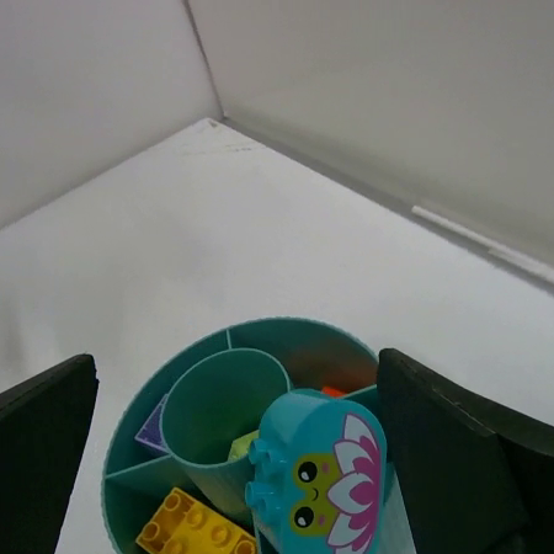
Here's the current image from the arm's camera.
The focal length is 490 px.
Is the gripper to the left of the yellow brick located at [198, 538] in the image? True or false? false
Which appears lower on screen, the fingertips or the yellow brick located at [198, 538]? the yellow brick located at [198, 538]
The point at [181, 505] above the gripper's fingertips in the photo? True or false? false
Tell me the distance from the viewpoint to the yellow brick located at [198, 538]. about 0.222 metres
